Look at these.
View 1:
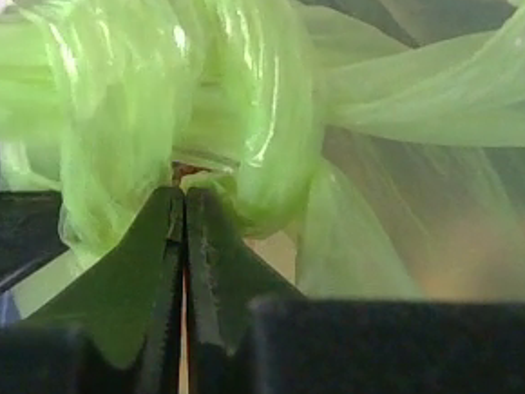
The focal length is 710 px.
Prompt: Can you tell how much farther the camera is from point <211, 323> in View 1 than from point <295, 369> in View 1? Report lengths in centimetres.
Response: 4.5 centimetres

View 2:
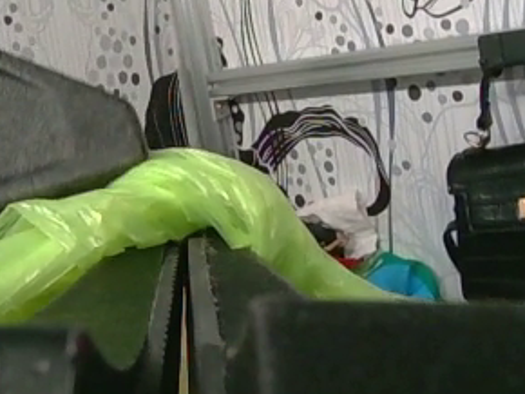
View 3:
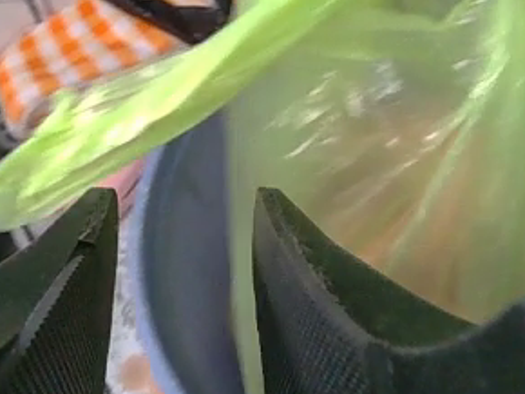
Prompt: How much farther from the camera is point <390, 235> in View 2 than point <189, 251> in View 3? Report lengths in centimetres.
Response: 53.5 centimetres

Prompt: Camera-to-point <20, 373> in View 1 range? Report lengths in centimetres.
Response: 3.3 centimetres

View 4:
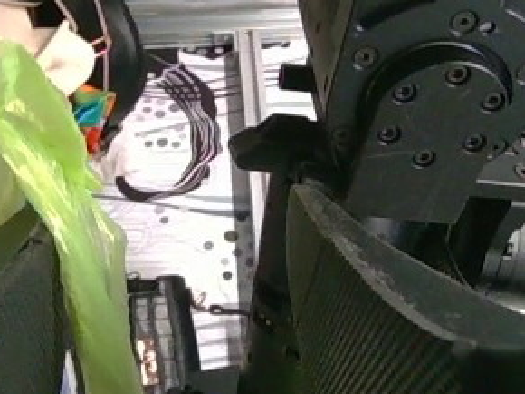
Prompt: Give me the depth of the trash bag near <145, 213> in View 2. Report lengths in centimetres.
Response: 11.5 centimetres

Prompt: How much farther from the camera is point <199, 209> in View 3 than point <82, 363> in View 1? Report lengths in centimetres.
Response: 26.5 centimetres

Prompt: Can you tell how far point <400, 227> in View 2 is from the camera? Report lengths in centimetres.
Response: 81.4 centimetres

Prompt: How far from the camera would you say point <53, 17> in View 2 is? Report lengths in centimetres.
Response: 75.4 centimetres

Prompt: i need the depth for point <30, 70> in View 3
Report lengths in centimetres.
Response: 69.2 centimetres

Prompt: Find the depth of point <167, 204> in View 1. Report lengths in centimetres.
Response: 12.8 centimetres

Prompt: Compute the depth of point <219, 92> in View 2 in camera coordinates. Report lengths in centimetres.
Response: 90.2 centimetres

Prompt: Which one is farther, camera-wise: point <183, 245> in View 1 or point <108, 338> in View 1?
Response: point <183, 245> in View 1

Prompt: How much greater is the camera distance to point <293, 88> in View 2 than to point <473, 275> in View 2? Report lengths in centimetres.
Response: 14.7 centimetres

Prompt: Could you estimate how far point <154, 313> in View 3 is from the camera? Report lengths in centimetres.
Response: 25.0 centimetres

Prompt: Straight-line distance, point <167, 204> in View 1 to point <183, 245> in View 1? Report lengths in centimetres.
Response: 1.9 centimetres

